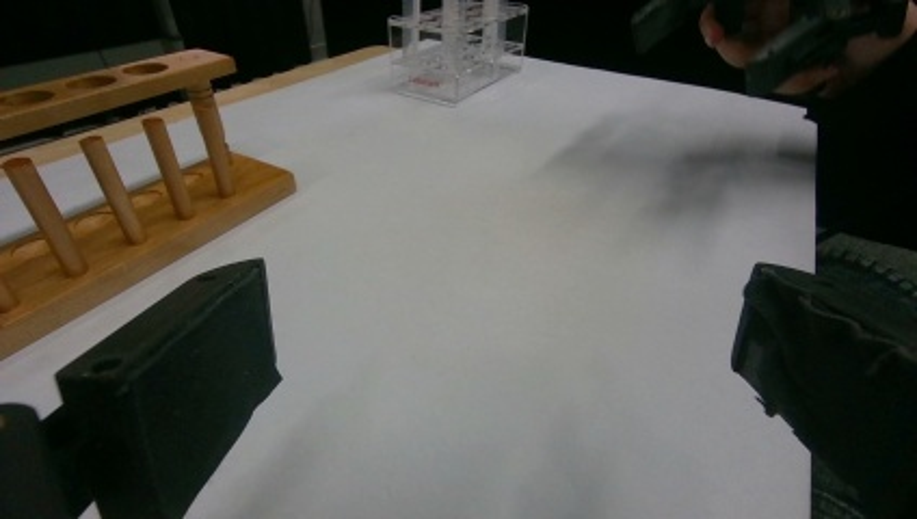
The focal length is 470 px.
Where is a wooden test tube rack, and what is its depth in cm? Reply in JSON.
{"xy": [94, 251], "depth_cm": 24.4}
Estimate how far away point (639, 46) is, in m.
0.33
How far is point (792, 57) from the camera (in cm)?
24.3
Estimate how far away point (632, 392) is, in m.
0.20
